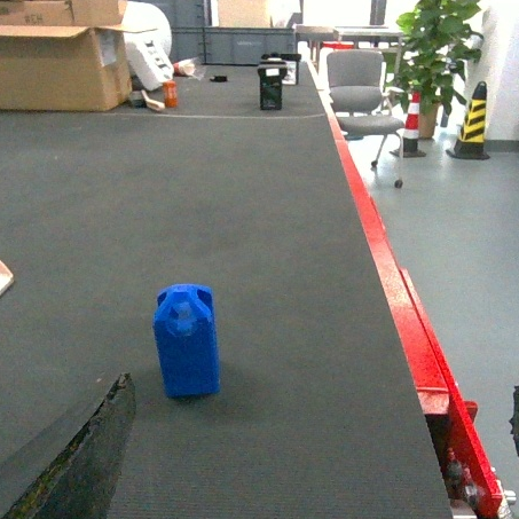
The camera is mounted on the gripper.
What side-to-side motion aligns the claw with the red edge strip at (437, 387)? -> Right: 132 mm
How far away from the viewer does the red edge strip at (437, 387) sit? -> 418 mm
For the hand to aim right at the red edge strip at (437, 387), up or down according to its camera? -> Down
